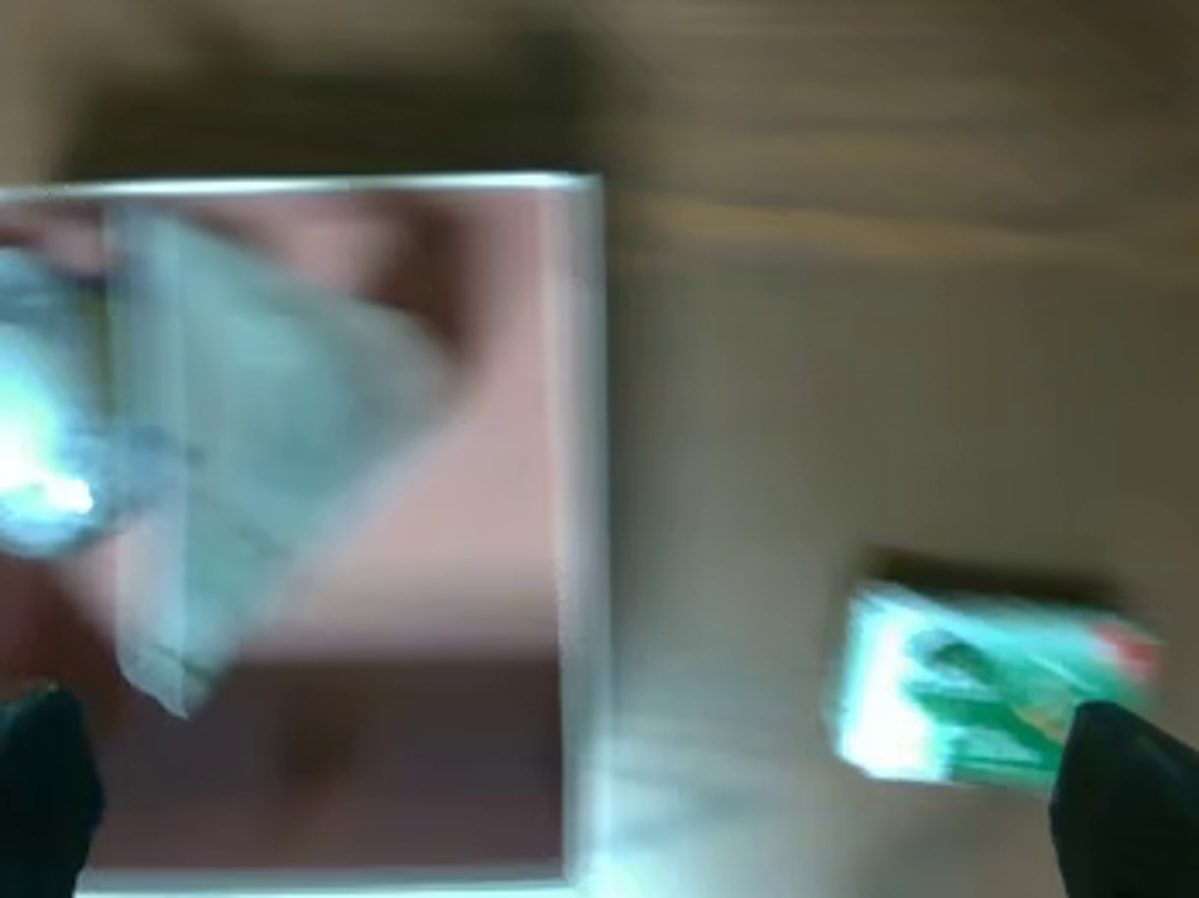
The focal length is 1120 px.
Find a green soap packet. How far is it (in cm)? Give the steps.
Pixel: (967, 676)
Endpoints: (980, 784), (1003, 600)
Span in the image = sqrt((1003 - 980)^2 + (784 - 600)^2) = 185 px
Physical span: about 5.8 cm
Depth = focal length * physical span / span in the image = 1120 * 5.8 / 185 = 35.1 cm
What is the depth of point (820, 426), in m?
0.37
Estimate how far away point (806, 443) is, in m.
0.37
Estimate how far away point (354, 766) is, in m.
0.38
